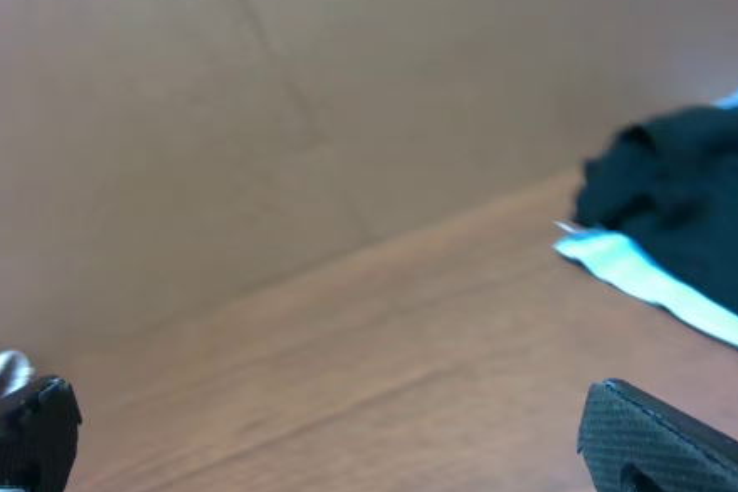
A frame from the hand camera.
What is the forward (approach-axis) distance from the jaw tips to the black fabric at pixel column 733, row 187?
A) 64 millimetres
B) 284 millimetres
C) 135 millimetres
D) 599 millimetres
B
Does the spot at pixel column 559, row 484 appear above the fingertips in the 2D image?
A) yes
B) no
B
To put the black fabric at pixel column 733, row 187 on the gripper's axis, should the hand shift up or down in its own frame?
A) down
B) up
A
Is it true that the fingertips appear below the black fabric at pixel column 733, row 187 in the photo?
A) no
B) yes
B
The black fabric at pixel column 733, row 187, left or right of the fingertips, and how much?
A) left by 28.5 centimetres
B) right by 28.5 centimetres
B
